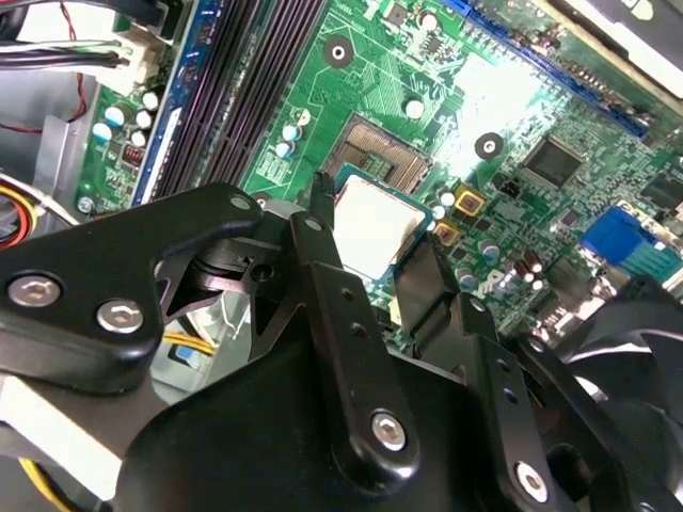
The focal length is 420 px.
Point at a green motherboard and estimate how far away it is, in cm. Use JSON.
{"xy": [401, 79], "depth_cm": 17.1}
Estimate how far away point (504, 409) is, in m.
0.081
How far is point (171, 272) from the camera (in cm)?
8.7
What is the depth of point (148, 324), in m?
0.065
